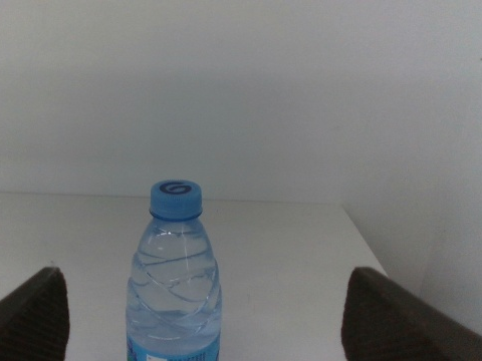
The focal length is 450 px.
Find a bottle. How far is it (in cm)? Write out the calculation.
Position in the image: (173, 312)
Edge pixels: (132, 270), (218, 270)
Size in the image = 218 - 132 = 86 px
Physical size ≈ 5.4 cm
Depth = focal length × physical size / size in the image = 450 × 5.4 / 86 = 28.3 cm
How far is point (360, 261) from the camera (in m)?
0.521
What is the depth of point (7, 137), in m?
0.641
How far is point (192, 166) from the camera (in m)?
0.646
